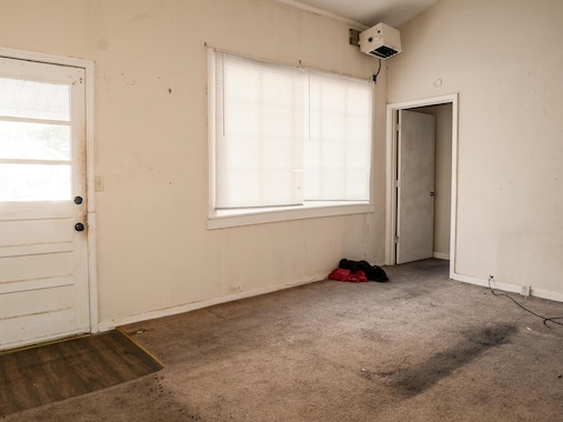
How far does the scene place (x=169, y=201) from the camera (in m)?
3.81

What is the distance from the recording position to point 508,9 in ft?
15.3

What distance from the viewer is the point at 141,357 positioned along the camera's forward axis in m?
3.00

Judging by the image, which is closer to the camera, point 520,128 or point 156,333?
point 156,333

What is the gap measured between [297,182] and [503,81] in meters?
2.49

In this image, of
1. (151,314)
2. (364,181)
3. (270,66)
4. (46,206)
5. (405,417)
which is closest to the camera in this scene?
(405,417)

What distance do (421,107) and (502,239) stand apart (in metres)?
2.18

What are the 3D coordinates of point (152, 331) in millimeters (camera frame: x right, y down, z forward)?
(-1076, 1003, 3480)

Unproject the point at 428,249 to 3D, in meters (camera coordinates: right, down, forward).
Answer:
(2.21, 0.58, 6.55)

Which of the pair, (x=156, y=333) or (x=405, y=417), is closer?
(x=405, y=417)

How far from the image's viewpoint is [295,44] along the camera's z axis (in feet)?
15.5

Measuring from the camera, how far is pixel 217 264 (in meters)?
4.20

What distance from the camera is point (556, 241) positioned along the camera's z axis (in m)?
4.47

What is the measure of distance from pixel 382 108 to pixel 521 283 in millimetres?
2706

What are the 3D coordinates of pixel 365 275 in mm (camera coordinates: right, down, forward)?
(1015, 785, 5208)

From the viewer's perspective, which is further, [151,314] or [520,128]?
[520,128]

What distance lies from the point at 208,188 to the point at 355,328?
1864mm

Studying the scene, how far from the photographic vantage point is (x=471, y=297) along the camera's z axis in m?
4.60

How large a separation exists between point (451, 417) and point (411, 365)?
0.60 meters

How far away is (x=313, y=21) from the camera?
4909 millimetres

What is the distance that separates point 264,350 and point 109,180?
1.86m

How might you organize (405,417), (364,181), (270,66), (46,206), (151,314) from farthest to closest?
(364,181) > (270,66) > (151,314) > (46,206) > (405,417)

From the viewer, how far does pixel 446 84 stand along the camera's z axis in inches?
204
